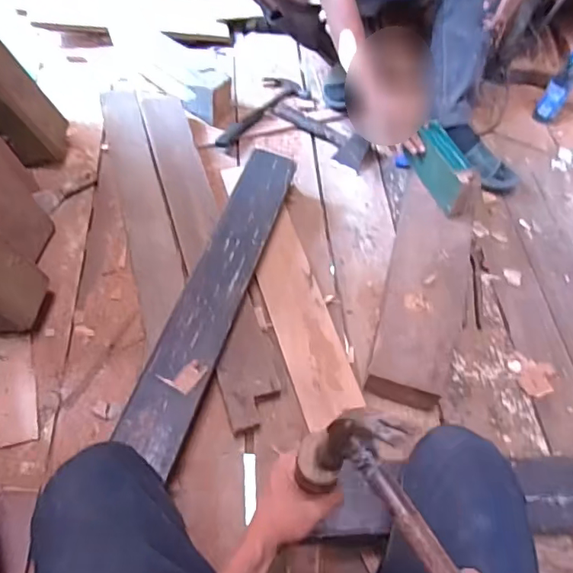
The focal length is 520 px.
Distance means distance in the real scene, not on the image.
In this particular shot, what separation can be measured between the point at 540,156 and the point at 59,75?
1.217 m

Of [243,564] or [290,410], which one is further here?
[290,410]

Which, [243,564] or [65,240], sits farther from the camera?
[65,240]

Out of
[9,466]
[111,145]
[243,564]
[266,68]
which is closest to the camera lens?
[243,564]

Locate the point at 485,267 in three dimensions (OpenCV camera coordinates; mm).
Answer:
(412, -39, 1075)

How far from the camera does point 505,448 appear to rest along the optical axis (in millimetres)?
883

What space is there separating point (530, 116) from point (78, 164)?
3.761 ft

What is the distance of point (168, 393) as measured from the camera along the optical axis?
2.610 ft

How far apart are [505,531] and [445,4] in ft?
3.664

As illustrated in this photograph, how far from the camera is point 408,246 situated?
1005 millimetres

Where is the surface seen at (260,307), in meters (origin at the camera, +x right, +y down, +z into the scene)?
(-0.050, 0.040, 0.982)

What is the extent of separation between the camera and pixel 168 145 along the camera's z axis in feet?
3.707

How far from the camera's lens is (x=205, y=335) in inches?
33.87

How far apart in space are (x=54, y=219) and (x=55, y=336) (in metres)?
0.267

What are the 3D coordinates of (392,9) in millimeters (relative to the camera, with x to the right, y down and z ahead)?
(304, -799, 1498)

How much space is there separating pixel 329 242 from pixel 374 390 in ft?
1.164

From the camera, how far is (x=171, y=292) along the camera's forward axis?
3.143ft

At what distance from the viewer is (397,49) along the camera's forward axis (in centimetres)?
155.7

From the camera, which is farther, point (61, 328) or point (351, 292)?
point (351, 292)

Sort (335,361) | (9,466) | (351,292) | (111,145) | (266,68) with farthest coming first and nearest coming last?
(266,68), (111,145), (351,292), (335,361), (9,466)

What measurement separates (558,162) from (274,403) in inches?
37.66

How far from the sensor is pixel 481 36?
116.9 cm

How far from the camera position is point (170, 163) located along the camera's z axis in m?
1.106
